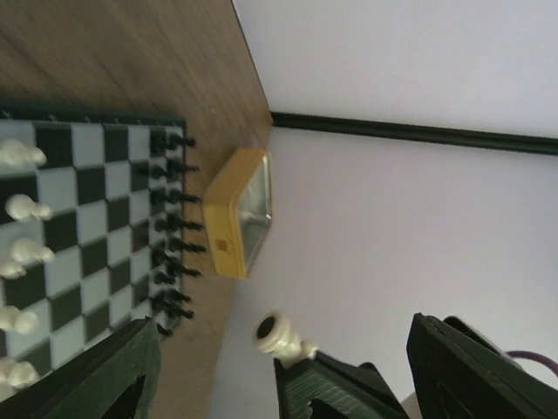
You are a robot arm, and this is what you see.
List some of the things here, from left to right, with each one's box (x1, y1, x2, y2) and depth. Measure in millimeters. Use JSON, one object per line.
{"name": "chessboard", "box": [0, 104, 205, 376], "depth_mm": 288}
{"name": "black chess piece", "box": [149, 165, 167, 179], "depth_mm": 359}
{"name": "black chess piece", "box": [150, 130, 168, 154], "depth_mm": 356}
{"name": "black chess piece", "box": [153, 272, 176, 285], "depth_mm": 398}
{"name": "black chess piece", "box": [166, 288, 192, 303], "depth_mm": 426}
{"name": "black chess piece", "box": [166, 307, 194, 319], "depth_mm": 435}
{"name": "black chess piece", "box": [167, 133, 196, 150], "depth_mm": 385}
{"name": "black chess piece", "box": [167, 159, 200, 176], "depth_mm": 390}
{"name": "black chess piece", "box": [167, 258, 201, 278], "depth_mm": 425}
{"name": "black chess piece", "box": [167, 189, 201, 203], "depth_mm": 398}
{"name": "black chess piece", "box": [168, 237, 207, 253], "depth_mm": 413}
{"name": "yellow box", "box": [202, 148, 272, 279], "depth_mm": 520}

